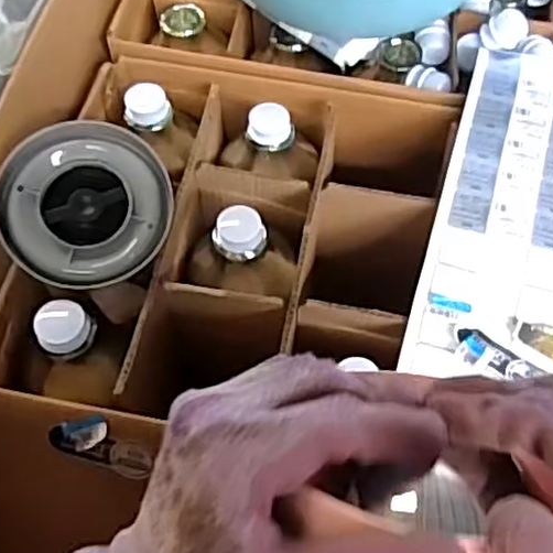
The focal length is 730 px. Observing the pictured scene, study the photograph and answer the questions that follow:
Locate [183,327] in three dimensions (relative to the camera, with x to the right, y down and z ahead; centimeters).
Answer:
(-8.2, 4.4, 66.2)

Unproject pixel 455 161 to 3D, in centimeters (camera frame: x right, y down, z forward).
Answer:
(16.4, -10.6, 64.9)

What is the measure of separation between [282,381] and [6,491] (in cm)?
41.4

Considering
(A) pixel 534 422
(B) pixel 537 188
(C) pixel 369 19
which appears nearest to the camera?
(A) pixel 534 422

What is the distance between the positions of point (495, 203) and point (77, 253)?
357 millimetres

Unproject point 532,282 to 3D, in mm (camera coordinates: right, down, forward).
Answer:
(216, 4, 598)

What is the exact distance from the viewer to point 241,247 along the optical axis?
0.638 metres

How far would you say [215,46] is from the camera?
0.779 metres

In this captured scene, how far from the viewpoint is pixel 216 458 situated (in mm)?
235

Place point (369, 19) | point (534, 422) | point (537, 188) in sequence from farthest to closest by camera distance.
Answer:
1. point (369, 19)
2. point (537, 188)
3. point (534, 422)

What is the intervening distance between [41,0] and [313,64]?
272 millimetres

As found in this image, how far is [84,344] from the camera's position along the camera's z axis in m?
0.594

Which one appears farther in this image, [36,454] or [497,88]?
[497,88]

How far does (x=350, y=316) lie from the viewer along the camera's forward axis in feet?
1.958

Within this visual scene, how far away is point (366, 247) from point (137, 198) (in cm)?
22.6

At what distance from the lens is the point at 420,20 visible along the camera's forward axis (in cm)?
72.1

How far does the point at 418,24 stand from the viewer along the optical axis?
73.0 centimetres

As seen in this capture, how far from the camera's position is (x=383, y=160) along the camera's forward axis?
0.754 meters

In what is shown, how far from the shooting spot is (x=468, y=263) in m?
0.606

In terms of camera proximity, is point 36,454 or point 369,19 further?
point 369,19

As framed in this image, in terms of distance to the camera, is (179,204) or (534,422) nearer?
(534,422)

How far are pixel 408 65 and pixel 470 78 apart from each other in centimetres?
8.1

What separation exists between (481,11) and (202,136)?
0.338 meters
